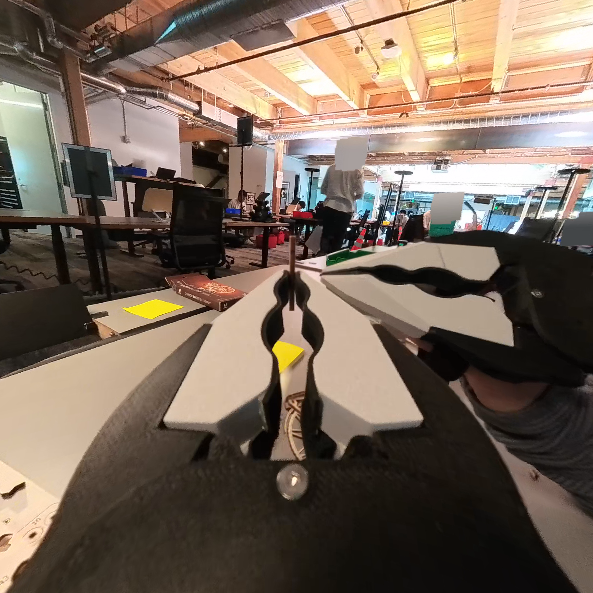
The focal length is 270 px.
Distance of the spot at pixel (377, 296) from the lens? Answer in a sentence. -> The depth is 14.5 centimeters.
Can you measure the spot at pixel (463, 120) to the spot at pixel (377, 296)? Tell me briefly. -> About 654.4 centimeters apart.
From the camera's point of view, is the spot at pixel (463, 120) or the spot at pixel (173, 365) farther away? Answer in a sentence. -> The spot at pixel (463, 120) is more distant.
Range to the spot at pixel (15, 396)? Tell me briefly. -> Maybe 27.1 centimeters.
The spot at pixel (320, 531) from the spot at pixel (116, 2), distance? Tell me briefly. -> Roughly 480.0 centimeters in a straight line.
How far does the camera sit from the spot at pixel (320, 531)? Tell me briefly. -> 4.3 centimeters, roughly.
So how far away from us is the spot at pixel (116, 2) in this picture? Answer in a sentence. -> The depth is 296.4 centimeters.
